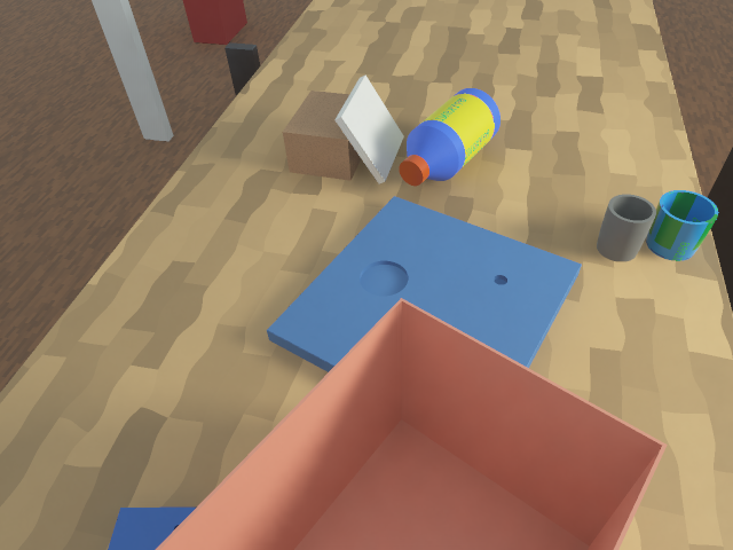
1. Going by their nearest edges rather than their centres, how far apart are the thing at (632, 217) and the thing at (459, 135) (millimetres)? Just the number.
155
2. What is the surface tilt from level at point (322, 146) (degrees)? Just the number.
90
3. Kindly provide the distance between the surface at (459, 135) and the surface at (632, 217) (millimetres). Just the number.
189
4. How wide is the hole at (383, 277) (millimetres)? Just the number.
44
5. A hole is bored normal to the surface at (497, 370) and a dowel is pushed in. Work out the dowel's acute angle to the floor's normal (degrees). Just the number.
90
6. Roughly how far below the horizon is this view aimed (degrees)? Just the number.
46
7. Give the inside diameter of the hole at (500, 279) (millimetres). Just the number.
12
